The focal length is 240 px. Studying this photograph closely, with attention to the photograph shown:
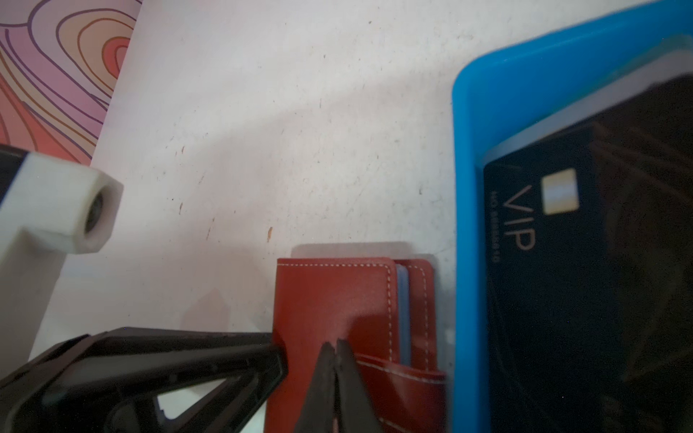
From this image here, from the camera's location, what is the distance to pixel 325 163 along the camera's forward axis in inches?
5.96

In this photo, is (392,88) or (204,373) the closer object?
(204,373)

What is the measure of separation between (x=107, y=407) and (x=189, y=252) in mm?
138

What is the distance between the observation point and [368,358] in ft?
0.318

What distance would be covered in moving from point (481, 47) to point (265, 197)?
0.147 m

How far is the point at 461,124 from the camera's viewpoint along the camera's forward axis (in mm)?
75

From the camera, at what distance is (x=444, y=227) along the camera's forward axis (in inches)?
4.29

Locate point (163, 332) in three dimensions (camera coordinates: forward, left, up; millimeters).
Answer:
(123, 86, -56)

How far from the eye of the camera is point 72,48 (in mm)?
437

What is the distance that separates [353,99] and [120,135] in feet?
1.322

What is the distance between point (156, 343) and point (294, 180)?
0.354 ft

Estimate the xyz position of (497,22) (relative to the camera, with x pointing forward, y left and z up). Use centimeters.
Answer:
(11.7, -8.0, 8.7)

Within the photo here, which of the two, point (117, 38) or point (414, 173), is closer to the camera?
point (414, 173)

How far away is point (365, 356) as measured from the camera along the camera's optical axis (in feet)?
0.321

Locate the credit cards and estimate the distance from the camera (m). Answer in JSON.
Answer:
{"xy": [581, 262], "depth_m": 0.063}

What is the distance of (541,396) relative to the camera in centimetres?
6.7

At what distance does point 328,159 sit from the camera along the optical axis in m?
0.151

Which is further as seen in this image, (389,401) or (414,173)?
(414,173)
